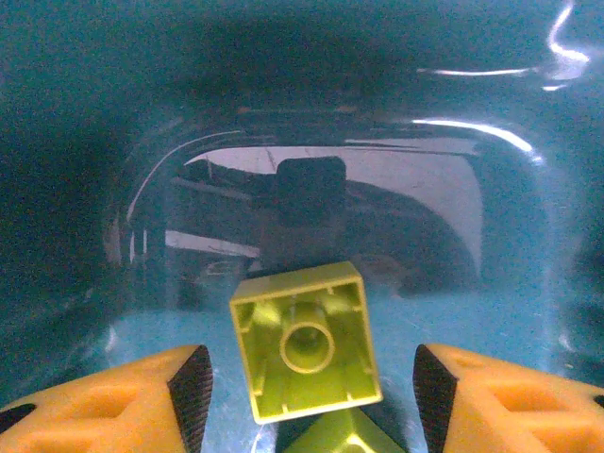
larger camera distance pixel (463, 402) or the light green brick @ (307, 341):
light green brick @ (307, 341)
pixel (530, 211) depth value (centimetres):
10
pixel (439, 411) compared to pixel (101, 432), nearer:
pixel (101, 432)
